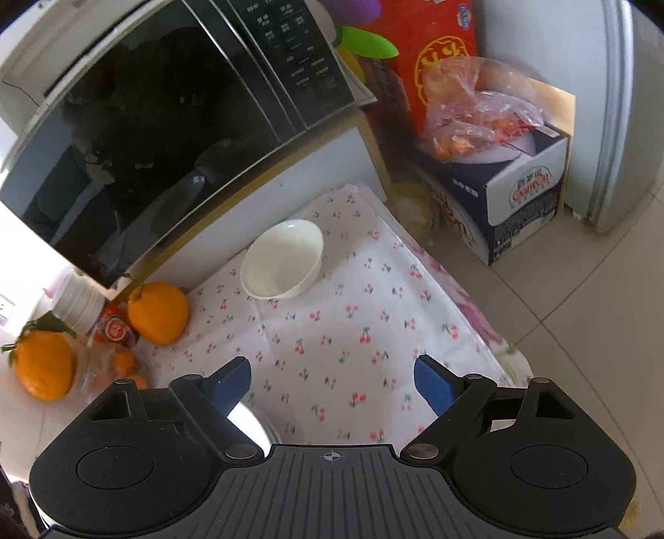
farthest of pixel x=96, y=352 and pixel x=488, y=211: Pixel x=488, y=211
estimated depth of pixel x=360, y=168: 0.474 meters
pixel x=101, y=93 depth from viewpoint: 0.216 meters
